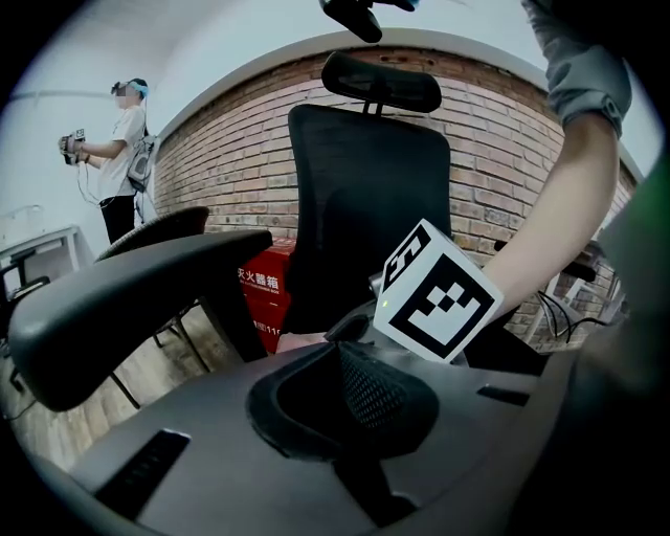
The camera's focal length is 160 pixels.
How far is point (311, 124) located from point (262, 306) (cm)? 68.2
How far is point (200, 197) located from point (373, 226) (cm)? 118.3
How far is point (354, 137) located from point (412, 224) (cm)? 30.6
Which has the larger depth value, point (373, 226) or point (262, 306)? point (262, 306)
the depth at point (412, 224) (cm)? 42.3
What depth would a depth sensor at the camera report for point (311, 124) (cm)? 36.3
